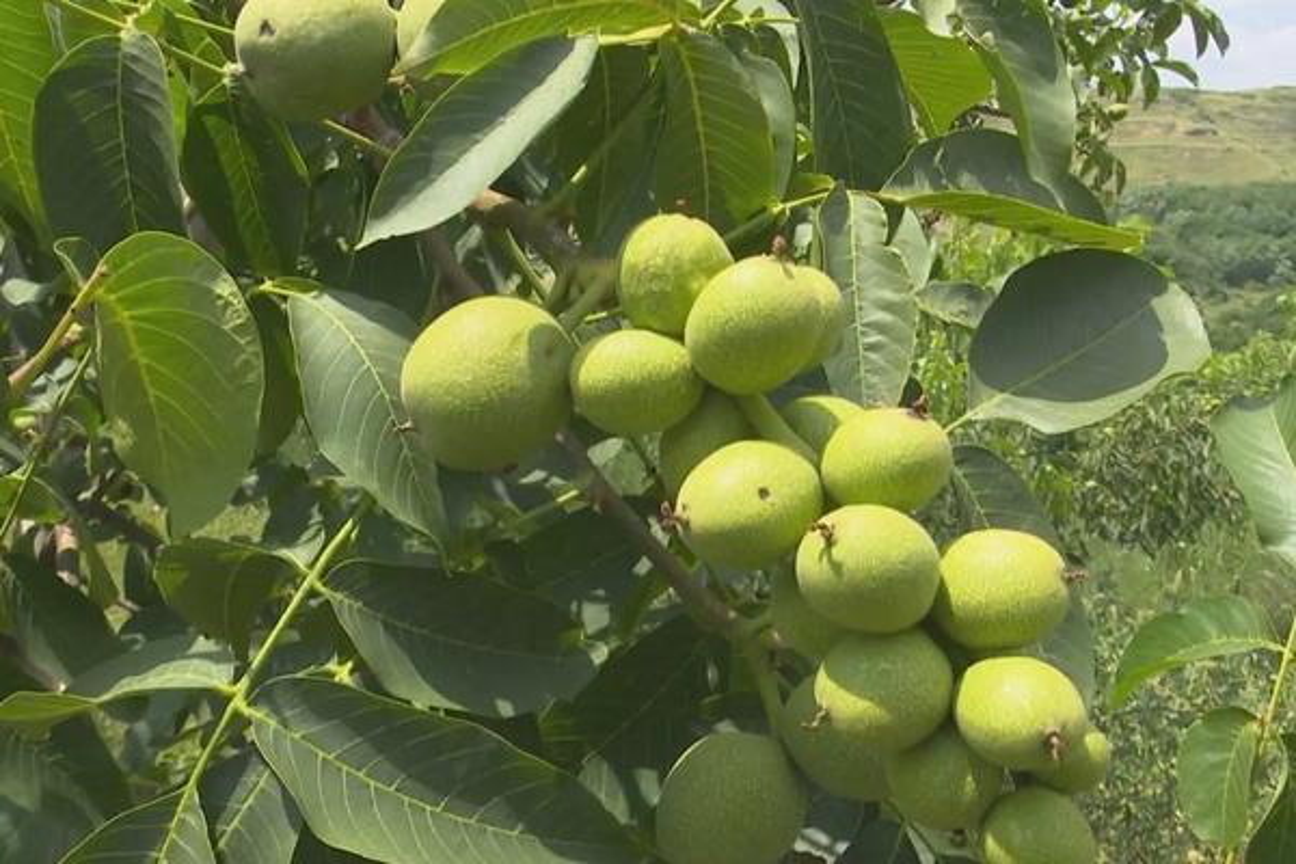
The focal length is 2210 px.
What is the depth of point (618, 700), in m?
0.670
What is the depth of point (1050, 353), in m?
0.634
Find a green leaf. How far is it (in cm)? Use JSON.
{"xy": [178, 372], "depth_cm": 60.6}
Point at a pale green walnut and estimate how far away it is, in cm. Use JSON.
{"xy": [489, 383], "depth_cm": 57.6}
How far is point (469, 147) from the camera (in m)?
0.581
